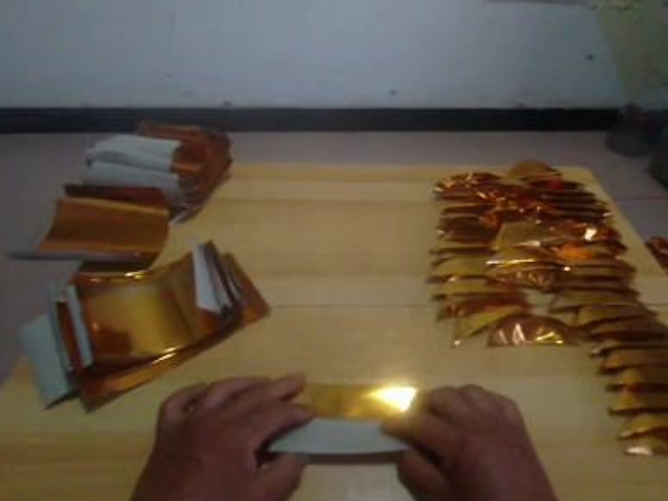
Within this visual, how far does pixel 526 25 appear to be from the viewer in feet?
4.609

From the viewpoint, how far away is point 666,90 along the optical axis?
1667 mm

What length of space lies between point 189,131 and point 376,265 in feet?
1.047

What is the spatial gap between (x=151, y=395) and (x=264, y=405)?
105mm

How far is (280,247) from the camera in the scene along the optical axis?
0.587 metres

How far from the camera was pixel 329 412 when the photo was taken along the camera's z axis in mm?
456

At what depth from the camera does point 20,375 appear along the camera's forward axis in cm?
50.1

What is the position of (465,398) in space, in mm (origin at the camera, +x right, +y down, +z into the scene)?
(96, 137, 413)

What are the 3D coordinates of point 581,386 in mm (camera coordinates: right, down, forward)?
(200, 143, 456)

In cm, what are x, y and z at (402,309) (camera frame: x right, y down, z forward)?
(6.5, 6.9, 52.1)

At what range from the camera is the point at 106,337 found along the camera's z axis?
1.546 ft

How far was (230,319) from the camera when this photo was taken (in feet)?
1.626

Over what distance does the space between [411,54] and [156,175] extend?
3.938ft

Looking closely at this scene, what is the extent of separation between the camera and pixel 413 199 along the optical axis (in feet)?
2.160

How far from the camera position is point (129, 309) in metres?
0.493
